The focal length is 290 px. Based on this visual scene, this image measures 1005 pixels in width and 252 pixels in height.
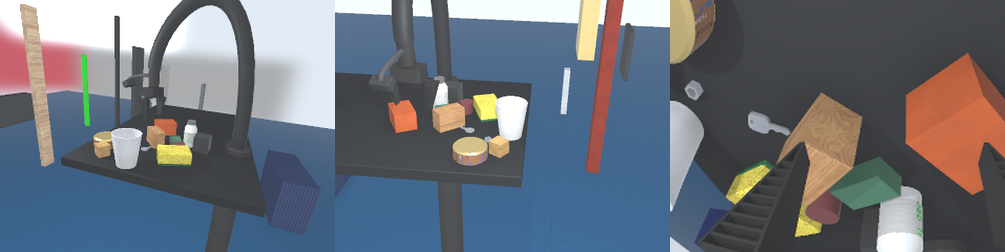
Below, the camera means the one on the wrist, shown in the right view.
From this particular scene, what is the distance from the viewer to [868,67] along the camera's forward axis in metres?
0.206

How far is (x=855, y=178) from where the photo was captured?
0.273 metres

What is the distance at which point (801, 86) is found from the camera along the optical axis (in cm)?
23.1

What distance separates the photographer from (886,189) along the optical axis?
0.868ft

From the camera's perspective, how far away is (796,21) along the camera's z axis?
0.632 feet
